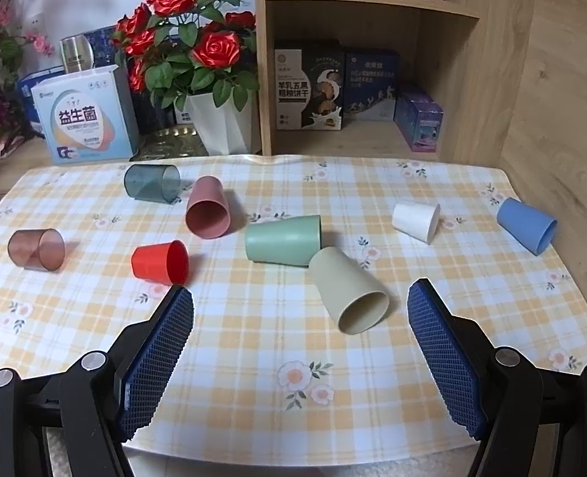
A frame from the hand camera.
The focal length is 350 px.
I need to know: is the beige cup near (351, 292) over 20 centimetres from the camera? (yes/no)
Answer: Yes.
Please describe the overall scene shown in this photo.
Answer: Several cups of various colours lie on their sides on a table covered with a checked, floral-patterned cloth. Behind the table are a wooden shelf holding boxes and an arrangement of red flowers. Two dark gripper fingers with blue textured pads extend into view from the lower edge.
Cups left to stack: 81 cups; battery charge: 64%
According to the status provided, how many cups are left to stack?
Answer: There are 81 cups left to stack.
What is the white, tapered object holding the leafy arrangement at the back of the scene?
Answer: It is a flowerpot or vase.
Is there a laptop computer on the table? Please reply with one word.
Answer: No
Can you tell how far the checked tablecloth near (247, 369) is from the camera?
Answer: 38.8 centimetres.
